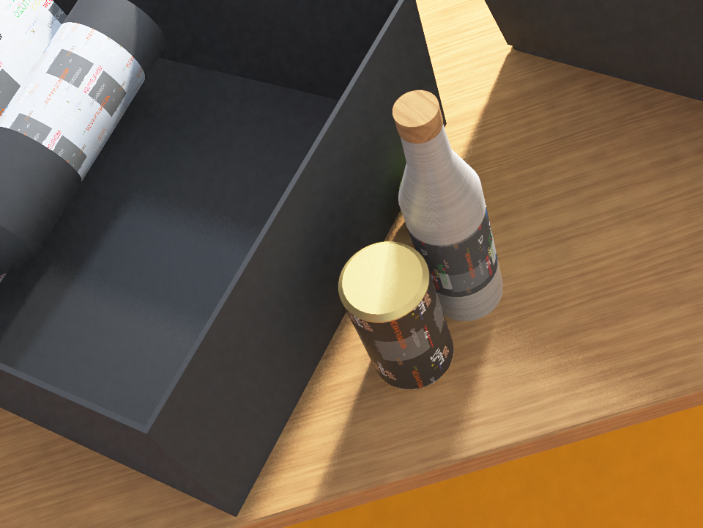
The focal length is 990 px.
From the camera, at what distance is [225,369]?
688 mm

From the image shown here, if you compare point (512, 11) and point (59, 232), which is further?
point (59, 232)

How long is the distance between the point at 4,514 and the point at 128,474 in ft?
0.360

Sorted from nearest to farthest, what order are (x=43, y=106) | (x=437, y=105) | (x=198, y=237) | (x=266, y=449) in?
(x=437, y=105), (x=266, y=449), (x=43, y=106), (x=198, y=237)

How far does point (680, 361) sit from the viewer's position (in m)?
0.745

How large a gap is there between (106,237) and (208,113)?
163mm

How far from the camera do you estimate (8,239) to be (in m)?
0.833

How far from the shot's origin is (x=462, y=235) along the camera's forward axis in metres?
0.705

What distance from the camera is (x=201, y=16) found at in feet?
3.114

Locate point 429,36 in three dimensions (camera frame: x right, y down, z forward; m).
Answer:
(0.077, -0.225, 0.981)

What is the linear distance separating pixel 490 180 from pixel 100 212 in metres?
0.375

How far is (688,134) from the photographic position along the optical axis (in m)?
0.848

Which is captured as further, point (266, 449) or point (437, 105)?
point (266, 449)

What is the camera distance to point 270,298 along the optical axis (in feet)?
2.352

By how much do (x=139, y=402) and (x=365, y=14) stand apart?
377 millimetres

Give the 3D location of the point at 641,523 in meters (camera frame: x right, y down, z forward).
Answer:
(0.426, 0.381, 1.460)

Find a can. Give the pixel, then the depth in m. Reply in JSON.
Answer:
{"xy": [397, 314], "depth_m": 0.685}

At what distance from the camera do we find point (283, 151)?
94.4cm
